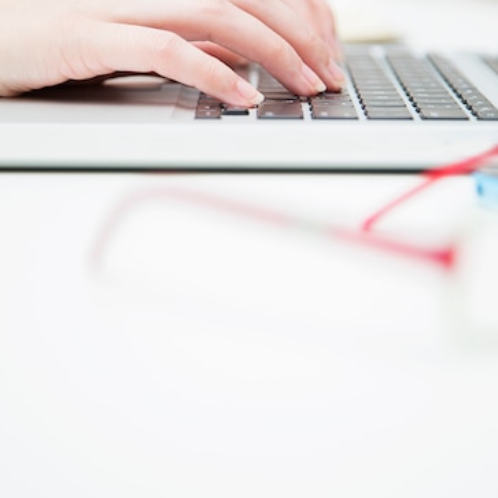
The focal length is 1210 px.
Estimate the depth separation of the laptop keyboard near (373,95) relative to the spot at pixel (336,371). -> Looks like 14.9 centimetres.
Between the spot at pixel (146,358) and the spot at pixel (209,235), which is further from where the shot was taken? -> The spot at pixel (209,235) is deeper.
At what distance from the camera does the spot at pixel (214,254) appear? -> Looks like 35.6 centimetres.
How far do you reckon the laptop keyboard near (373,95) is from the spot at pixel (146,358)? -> The distance is about 17.9 centimetres.
